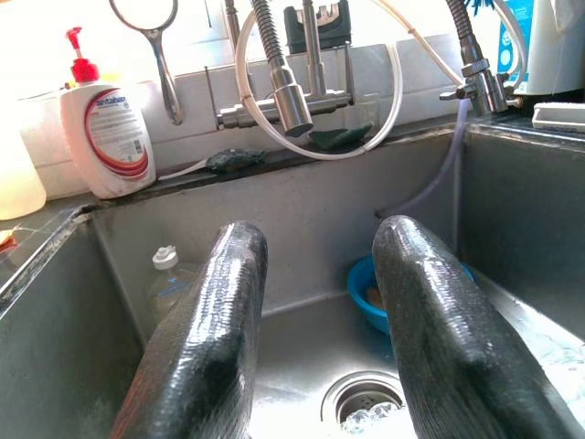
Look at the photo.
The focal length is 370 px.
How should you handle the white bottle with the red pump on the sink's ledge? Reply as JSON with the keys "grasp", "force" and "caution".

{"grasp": "around the middle of the body, keeping it upright", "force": "gentle to moderate", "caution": "avoid pressing the pump, and watch for a slippery surface"}

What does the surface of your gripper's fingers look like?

They are dark and shiny, with a finely ribbed, wrinkled texture.

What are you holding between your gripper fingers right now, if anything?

Nothing, the gripper is empty.

How far from the camera would you say the soap bottle at (x=109, y=137) is?

0.425 m.

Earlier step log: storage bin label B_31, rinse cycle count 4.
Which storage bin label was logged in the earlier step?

B_31

